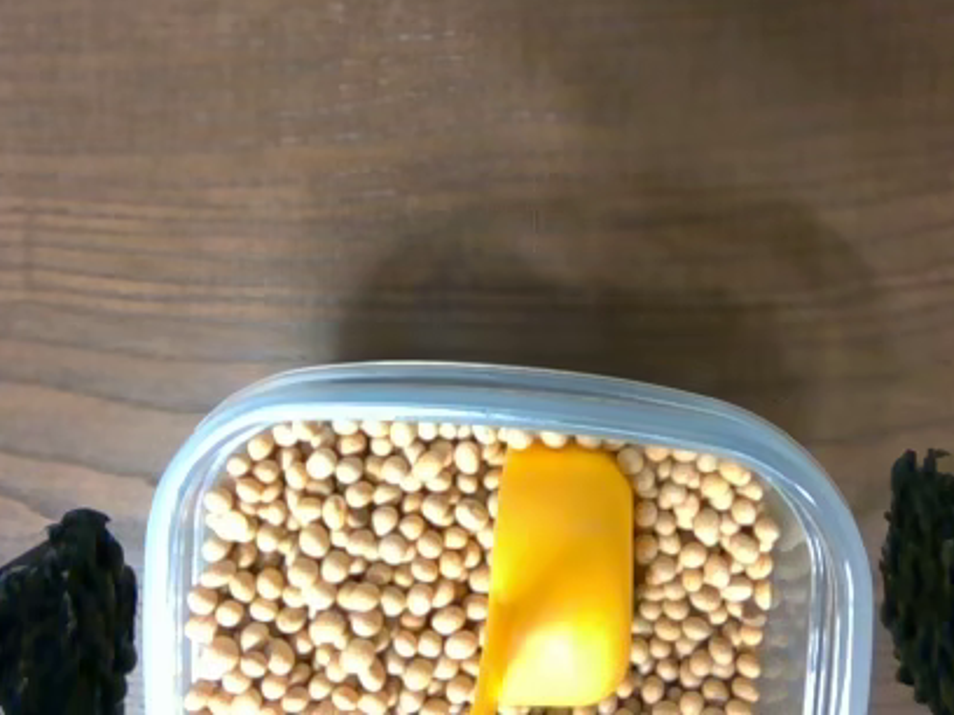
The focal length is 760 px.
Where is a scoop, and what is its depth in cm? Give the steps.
Location: (557, 573)
Edge pixels: (492, 576), (631, 594)
Apparent size = √((631 − 492)² + (594 − 576)²) = 140 px
True size ≈ 3.2 cm
Depth = focal length × true size ÷ apparent size = 760 × 3.2 ÷ 140 = 17.4 cm
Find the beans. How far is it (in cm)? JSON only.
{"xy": [347, 561], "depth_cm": 17.7}
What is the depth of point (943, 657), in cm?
7.4
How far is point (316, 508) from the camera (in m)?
0.177
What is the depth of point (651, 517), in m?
0.185
